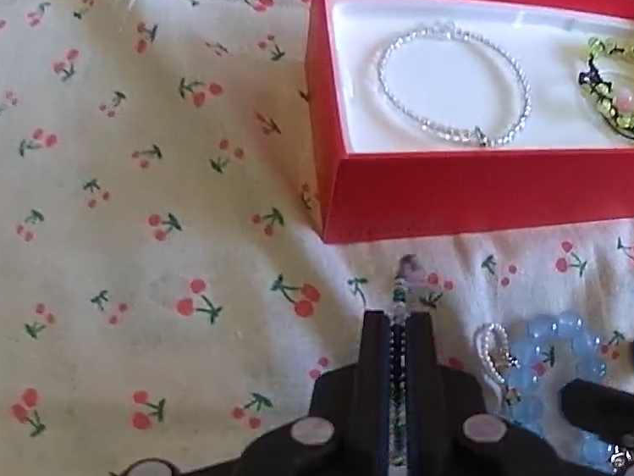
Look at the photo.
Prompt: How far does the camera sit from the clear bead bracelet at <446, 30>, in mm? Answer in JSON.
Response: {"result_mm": 206}

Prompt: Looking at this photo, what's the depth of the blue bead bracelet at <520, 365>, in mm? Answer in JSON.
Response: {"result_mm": 183}

